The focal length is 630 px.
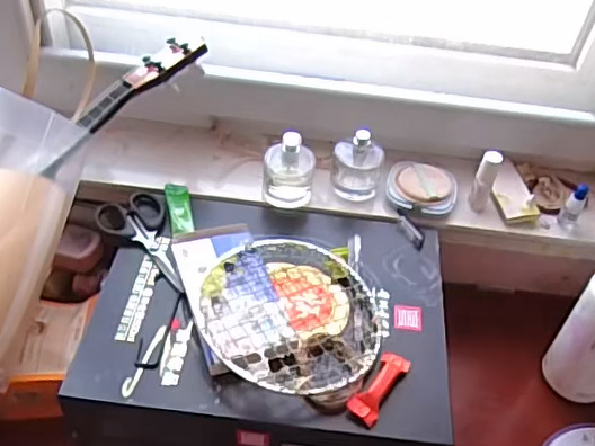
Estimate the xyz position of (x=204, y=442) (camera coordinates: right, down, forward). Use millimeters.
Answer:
(-82, 193, 560)

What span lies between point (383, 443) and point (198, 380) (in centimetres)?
15.6

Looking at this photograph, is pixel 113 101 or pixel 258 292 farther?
pixel 113 101

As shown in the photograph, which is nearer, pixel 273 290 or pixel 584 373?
pixel 273 290

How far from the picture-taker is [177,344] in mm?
537

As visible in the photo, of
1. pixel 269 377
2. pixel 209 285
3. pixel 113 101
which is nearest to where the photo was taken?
pixel 269 377

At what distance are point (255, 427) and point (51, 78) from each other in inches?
17.04

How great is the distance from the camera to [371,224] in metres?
0.735

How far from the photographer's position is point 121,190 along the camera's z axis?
0.642 m

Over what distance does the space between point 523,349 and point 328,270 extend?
29.3cm

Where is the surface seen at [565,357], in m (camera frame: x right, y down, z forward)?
(0.268, 0.135, 0.636)

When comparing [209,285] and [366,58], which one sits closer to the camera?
[209,285]

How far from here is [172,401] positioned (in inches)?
19.76

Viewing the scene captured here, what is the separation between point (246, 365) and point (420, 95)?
36.4 cm

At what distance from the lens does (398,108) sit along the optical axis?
71.1 cm

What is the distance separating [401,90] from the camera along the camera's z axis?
69.2 centimetres

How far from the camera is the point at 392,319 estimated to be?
0.572 metres

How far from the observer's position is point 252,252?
588mm

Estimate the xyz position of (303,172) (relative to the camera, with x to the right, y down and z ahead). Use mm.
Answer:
(6, -52, 653)

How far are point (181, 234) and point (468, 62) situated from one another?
13.53 inches

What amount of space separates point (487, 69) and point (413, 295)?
0.256 metres

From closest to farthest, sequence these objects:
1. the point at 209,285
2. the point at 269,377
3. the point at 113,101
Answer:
1. the point at 269,377
2. the point at 209,285
3. the point at 113,101

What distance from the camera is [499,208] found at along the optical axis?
669mm
